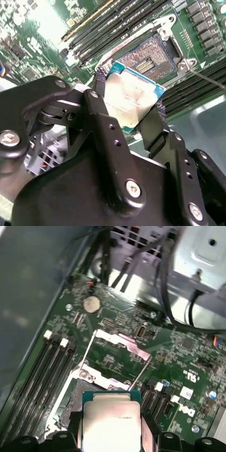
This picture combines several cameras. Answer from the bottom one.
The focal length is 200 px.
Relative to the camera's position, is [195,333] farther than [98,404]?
Yes

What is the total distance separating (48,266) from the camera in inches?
7.29

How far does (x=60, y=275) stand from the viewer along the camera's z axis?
22.1cm

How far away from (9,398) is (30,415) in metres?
0.032

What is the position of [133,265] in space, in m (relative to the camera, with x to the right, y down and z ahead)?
(0.027, -0.095, 0.266)

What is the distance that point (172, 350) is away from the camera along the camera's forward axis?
0.245 metres

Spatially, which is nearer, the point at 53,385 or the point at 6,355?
the point at 6,355

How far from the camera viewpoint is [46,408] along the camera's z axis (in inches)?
9.02

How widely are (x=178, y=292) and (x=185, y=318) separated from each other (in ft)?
0.114

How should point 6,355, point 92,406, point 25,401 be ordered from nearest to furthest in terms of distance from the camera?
1. point 92,406
2. point 6,355
3. point 25,401

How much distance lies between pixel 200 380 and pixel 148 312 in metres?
0.101

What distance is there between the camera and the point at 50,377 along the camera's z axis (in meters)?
0.233

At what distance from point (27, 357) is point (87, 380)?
0.250 feet

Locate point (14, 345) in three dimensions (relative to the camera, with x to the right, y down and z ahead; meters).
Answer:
(-0.095, 0.006, 0.190)

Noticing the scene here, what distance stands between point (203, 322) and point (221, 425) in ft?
0.398

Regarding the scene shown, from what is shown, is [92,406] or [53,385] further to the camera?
[53,385]

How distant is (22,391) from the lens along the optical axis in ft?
0.751

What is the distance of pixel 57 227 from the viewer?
16.7 centimetres

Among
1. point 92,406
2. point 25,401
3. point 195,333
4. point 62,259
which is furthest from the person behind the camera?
point 195,333

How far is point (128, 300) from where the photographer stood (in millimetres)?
247

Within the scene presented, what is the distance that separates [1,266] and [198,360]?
0.222 meters

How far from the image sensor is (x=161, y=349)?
24.4 centimetres

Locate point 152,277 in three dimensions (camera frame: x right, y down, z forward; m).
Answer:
(0.051, -0.079, 0.265)
